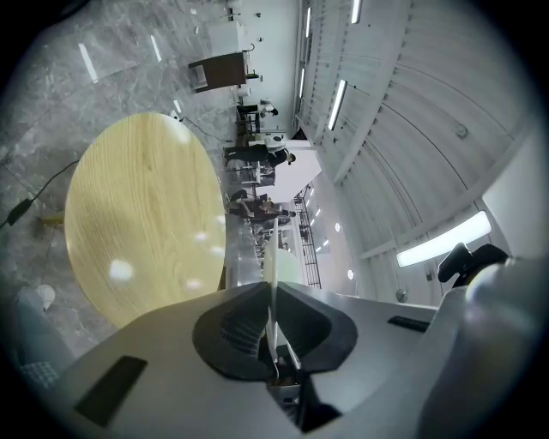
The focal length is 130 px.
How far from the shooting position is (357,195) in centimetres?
241.4

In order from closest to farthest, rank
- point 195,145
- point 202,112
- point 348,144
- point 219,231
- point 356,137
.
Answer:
point 195,145, point 219,231, point 202,112, point 356,137, point 348,144

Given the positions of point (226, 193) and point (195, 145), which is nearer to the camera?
point (195, 145)

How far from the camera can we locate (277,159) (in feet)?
8.543

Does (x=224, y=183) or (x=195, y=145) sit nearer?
(x=195, y=145)

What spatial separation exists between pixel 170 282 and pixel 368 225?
111.14 inches

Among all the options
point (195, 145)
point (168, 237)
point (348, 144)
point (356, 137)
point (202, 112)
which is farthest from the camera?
point (348, 144)

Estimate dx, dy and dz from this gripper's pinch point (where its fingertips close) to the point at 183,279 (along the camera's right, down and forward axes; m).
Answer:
(-0.232, 0.100, 0.165)

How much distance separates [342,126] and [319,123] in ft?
3.474

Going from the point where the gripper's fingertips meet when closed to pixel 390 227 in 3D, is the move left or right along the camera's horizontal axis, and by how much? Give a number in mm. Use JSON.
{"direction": "right", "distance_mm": 1729}

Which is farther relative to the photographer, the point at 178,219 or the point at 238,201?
the point at 238,201

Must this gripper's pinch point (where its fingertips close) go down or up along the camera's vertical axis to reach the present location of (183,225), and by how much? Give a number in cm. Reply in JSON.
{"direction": "up", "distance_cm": 4.0}

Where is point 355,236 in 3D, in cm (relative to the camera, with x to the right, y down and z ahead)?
(174.0, 33.4, 238.1)

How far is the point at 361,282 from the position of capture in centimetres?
197.0

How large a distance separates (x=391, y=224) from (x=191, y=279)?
2.347m

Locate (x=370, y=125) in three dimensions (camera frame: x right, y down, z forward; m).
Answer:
(1.741, -1.667, 1.637)

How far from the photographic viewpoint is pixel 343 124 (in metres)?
2.428

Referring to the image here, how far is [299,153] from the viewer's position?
3.871 m

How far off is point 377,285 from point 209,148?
12.648 ft

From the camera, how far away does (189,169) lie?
0.337 meters

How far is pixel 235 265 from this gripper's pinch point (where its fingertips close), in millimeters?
2428

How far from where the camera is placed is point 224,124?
104.17 inches

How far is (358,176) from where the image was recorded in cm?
231.5

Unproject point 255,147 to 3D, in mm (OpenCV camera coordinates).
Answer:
(-342, -1556, 2556)

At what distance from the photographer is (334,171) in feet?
10.453

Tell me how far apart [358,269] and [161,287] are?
281.2 cm

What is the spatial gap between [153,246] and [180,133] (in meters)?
0.306
